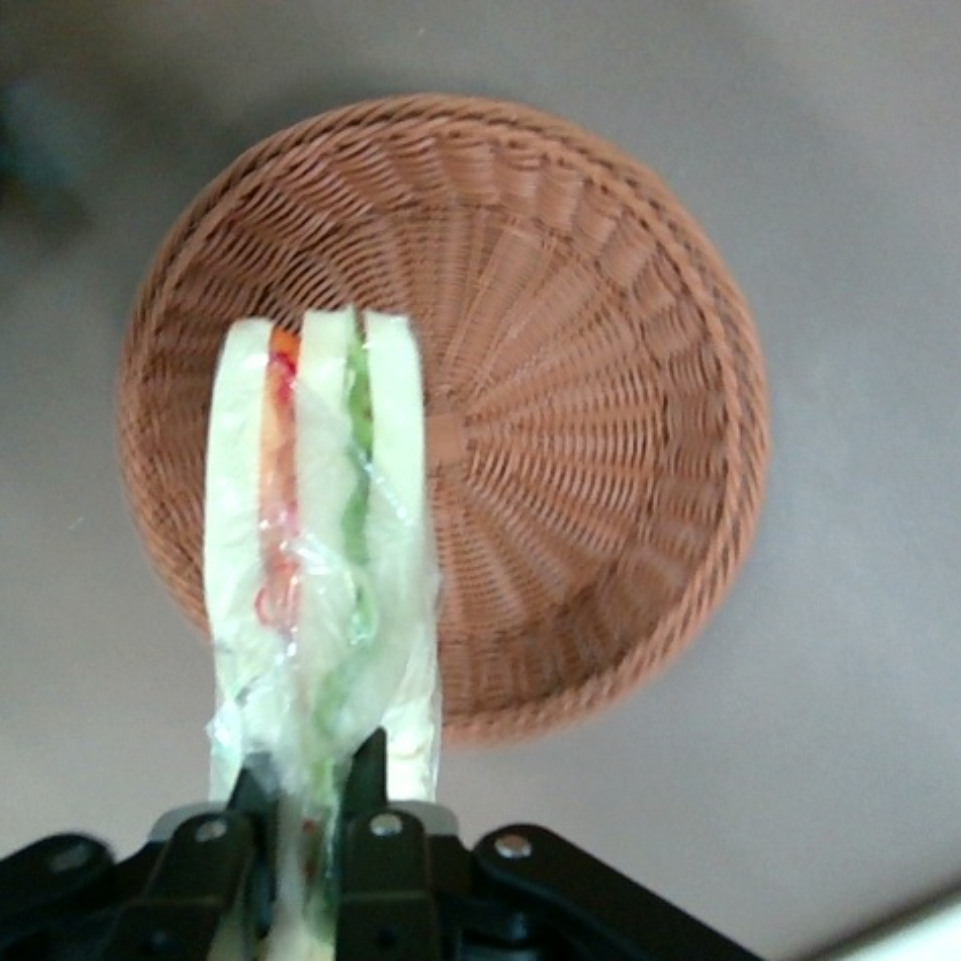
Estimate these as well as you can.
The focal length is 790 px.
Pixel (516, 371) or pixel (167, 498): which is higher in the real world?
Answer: pixel (167, 498)
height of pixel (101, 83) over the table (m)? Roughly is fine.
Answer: 0.00 m
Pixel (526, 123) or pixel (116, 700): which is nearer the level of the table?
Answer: pixel (116, 700)
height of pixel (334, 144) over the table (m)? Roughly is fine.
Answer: 0.06 m
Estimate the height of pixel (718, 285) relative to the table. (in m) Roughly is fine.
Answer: 0.06 m
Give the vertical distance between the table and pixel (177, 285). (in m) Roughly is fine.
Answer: 0.05 m
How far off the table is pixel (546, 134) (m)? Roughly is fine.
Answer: 0.06 m
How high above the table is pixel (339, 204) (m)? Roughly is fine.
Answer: 0.03 m
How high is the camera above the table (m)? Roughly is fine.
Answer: 0.39 m
